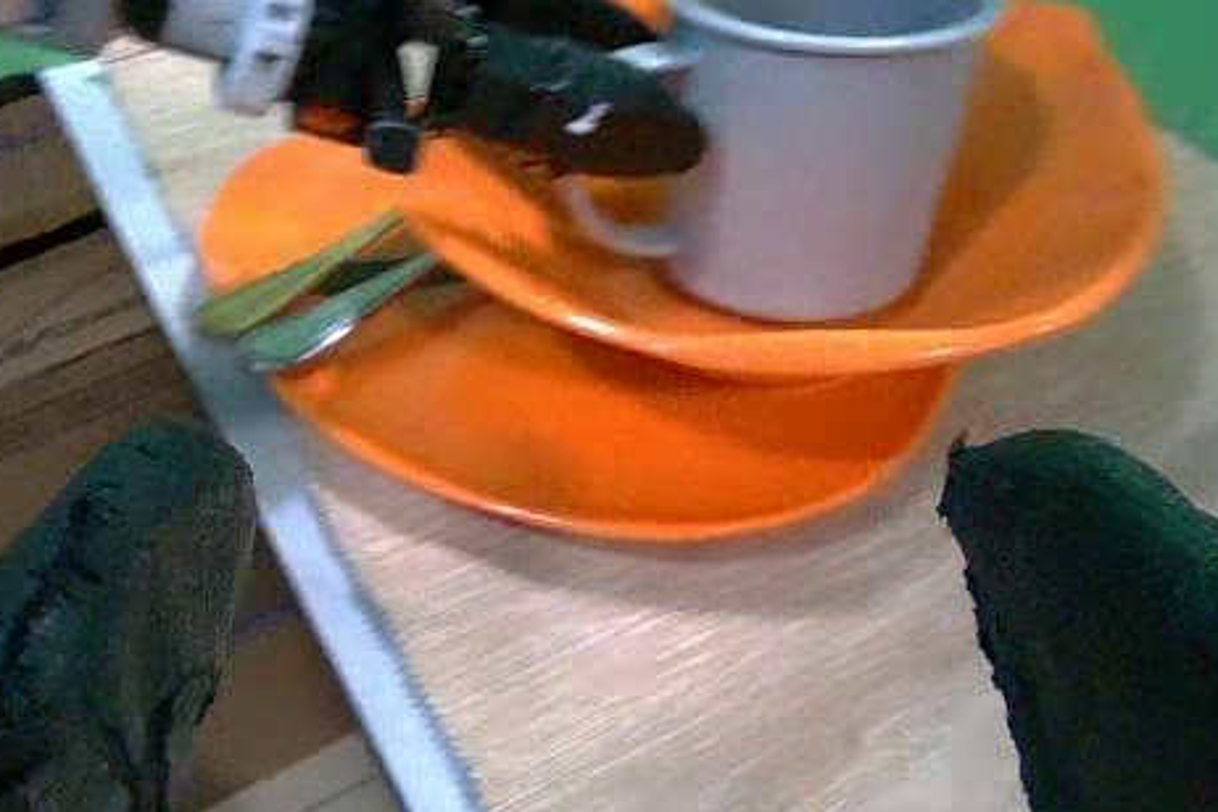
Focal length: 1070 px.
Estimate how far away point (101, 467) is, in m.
0.081
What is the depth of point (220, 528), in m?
0.090
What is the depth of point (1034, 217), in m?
0.274
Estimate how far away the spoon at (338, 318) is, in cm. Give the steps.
Real size ≈ 5.0 cm
Opposite edges: (246, 360), (405, 289)
Size in pixels = √((405 − 246)² + (360 − 289)²) = 174 px
Depth = focal length × real size ÷ size in pixels = 1070 × 5.0 ÷ 174 = 30.7 cm
